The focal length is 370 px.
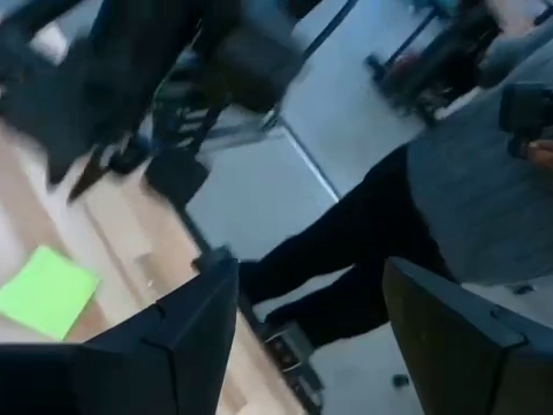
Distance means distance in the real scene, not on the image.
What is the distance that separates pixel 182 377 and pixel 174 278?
1.381ft

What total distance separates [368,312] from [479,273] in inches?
14.12

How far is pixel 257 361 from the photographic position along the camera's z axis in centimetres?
45.7

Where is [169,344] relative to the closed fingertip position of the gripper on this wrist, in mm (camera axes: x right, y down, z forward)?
(-28, 2, -50)

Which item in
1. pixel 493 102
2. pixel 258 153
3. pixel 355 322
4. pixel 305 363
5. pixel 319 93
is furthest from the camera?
pixel 319 93

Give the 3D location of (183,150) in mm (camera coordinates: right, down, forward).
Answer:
(-73, -45, 295)

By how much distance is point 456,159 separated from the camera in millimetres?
660

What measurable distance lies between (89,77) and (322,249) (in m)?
0.85

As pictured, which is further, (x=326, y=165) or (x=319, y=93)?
(x=319, y=93)

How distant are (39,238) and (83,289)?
77mm

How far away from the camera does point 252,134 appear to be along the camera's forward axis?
84.61 inches

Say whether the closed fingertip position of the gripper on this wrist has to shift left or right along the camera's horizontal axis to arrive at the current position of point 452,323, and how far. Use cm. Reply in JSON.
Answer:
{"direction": "right", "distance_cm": 2.2}

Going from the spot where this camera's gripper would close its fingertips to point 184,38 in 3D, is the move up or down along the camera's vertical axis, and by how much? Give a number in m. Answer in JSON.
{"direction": "up", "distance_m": 0.136}

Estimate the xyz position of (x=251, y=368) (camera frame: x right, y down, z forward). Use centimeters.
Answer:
(-3.0, 19.4, 44.8)

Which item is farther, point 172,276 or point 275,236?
point 275,236

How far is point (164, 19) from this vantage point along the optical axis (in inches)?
9.41

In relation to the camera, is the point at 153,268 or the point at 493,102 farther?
the point at 493,102

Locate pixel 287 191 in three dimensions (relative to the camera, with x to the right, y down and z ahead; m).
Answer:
(0.059, -0.082, 2.011)

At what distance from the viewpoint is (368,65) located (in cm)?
361.9

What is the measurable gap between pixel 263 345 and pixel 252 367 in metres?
0.03

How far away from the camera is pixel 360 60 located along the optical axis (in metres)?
3.60

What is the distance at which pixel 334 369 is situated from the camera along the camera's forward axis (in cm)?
152.2

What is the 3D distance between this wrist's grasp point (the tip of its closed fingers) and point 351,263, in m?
0.92

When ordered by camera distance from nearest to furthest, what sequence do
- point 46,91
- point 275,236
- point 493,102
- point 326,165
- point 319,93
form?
point 46,91, point 493,102, point 275,236, point 326,165, point 319,93

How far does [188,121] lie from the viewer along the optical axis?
0.71m

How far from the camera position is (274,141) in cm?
221.2

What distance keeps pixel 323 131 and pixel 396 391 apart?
1636 mm
